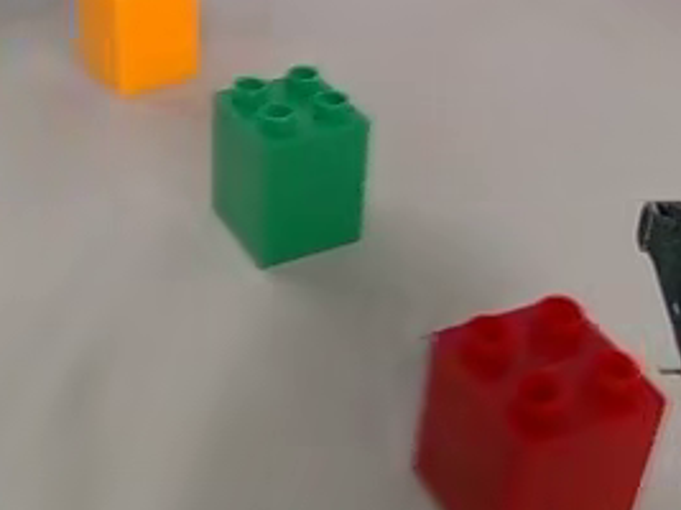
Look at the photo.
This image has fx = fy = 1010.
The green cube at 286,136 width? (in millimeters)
42 millimeters
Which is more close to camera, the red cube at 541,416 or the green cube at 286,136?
The red cube
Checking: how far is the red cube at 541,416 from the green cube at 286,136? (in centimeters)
10.5 centimeters
